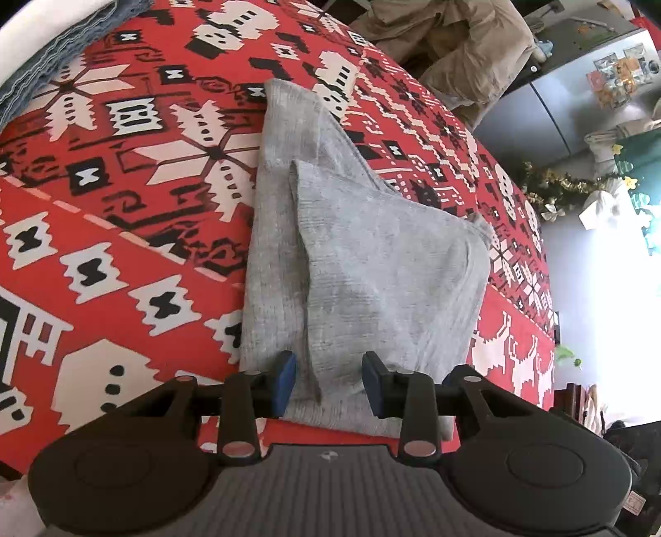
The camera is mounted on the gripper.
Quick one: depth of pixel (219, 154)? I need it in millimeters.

About 175 mm.

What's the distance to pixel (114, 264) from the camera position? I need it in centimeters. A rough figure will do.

About 13 cm.

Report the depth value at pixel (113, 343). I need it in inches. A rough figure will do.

About 5 in.

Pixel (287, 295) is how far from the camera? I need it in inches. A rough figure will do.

About 7 in.

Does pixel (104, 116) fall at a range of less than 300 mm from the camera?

Yes.

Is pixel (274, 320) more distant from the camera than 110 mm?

Yes.

